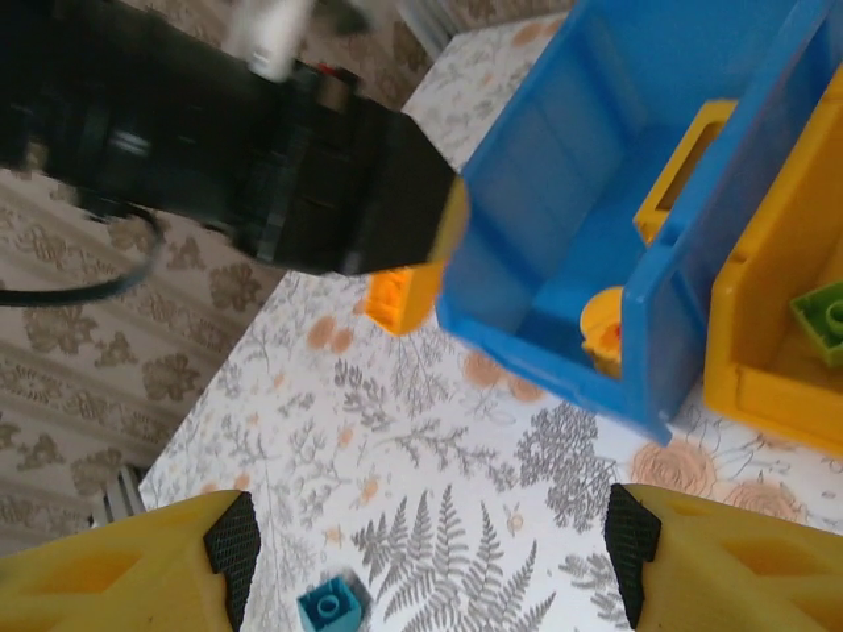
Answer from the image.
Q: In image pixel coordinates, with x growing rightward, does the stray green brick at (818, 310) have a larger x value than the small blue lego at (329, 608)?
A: yes
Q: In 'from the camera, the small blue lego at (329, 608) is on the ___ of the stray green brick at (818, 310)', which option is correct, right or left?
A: left
